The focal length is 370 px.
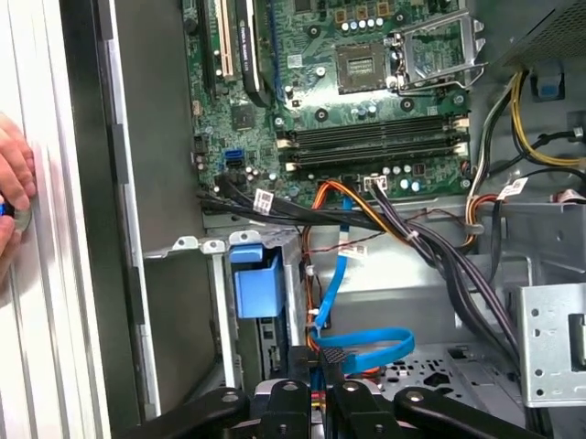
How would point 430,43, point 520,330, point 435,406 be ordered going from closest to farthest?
point 435,406, point 520,330, point 430,43

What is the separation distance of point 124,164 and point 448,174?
0.257 m

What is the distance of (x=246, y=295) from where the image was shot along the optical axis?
0.650 ft

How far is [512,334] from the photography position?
0.703 ft

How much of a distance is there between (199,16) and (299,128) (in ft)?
0.461

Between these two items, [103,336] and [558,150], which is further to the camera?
[558,150]

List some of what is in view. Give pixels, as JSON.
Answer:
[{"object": "blue flat cable", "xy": [362, 347]}]

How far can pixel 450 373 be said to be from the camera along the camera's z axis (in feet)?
0.986

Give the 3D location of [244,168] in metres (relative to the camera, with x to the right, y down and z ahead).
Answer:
(-0.042, -0.051, 0.336)

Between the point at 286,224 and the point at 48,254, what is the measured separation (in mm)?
285

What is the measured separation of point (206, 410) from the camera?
10.1 cm

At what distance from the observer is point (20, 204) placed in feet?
1.214

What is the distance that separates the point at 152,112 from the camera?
10.22 inches

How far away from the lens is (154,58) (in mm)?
269

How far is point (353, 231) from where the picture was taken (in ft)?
0.959

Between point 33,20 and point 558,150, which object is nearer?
point 558,150

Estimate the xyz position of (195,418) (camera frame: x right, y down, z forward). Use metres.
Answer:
(-0.026, 0.053, 0.098)

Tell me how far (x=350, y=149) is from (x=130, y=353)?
0.228 metres
